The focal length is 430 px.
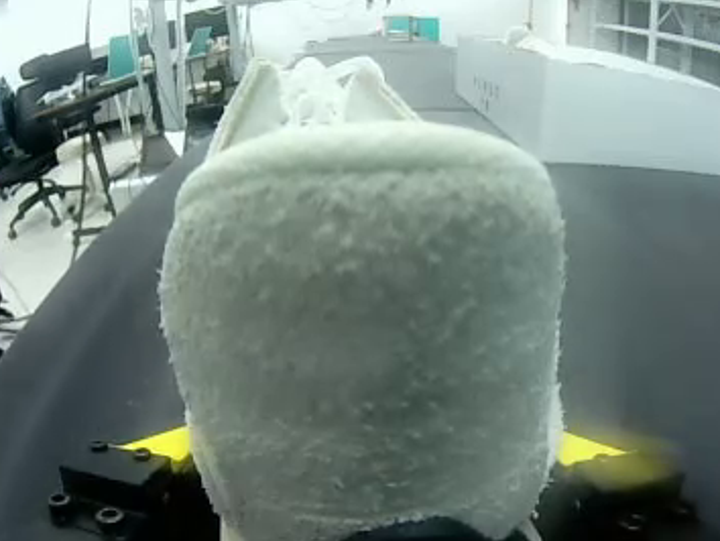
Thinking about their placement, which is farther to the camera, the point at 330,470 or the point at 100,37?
the point at 100,37

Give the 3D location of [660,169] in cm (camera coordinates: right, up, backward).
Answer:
(31.0, 10.6, -35.9)

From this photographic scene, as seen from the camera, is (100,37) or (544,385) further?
(100,37)

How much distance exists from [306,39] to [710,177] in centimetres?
404.2

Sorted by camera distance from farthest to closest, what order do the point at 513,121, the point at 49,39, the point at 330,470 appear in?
the point at 49,39 > the point at 513,121 > the point at 330,470

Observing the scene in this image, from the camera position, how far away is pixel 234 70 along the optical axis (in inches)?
137.63

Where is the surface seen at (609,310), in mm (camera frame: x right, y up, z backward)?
(122, -19, -185)

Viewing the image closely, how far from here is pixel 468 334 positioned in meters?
0.055

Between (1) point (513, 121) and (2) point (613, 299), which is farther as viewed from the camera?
(1) point (513, 121)

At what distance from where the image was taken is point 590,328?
17.6 cm

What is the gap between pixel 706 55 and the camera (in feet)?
8.173

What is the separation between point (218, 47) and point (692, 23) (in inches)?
180.79

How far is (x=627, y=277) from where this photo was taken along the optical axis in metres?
0.207

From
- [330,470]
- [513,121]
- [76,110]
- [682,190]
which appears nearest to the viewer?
[330,470]

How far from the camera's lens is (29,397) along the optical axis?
154 mm

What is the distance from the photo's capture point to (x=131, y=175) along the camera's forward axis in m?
1.818

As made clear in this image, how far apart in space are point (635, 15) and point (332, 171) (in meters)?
4.966

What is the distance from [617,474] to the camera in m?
0.063

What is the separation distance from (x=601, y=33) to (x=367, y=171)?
5.375 metres

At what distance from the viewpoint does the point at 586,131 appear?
346 mm

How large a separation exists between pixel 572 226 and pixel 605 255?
39 mm

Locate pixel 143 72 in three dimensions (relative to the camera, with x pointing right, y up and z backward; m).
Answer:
(-1.134, 1.027, -1.861)

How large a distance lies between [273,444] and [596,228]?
0.264 metres
